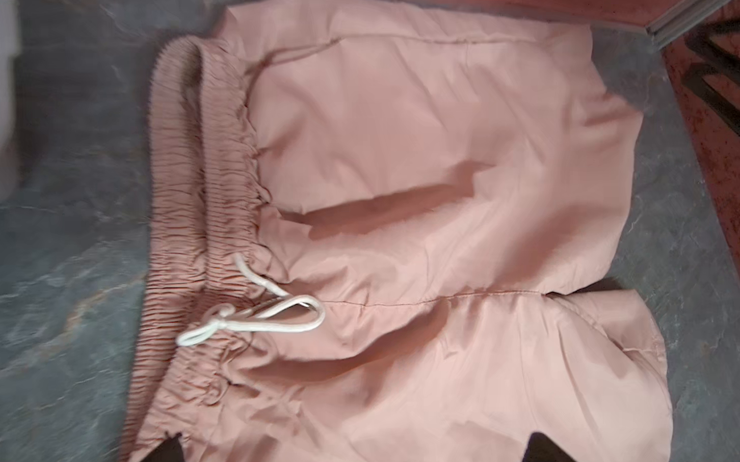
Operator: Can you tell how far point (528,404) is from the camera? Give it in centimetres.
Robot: 32.7 cm, roughly.
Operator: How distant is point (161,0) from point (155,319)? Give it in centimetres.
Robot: Best guess: 25.2 cm.
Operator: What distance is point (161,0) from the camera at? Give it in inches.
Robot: 11.8 in.
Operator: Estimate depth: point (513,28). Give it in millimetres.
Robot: Estimated at 448 mm.
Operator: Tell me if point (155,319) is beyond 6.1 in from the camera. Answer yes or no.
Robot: yes
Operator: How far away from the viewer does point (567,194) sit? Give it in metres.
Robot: I'd estimate 0.419 m.
